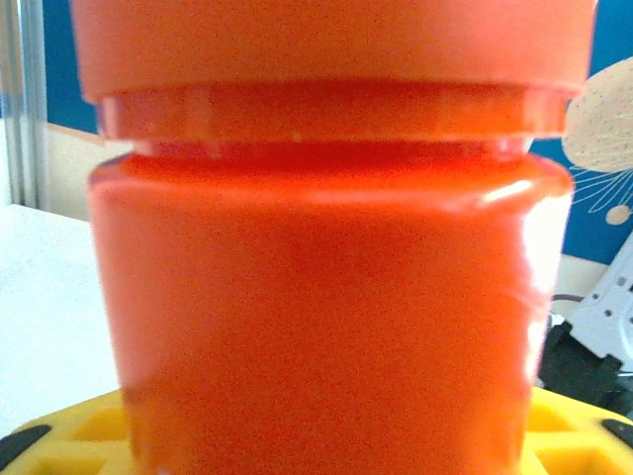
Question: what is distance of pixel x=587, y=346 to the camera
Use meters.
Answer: About 0.349 m.

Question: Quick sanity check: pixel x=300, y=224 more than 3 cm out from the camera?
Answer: Yes.

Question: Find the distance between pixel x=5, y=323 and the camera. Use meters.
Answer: About 0.398 m.

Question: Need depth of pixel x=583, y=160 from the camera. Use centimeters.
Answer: About 58.7 cm.

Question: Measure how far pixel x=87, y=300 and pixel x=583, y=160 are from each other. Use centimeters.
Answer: About 71.7 cm.

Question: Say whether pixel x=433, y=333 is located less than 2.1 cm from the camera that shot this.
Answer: No.

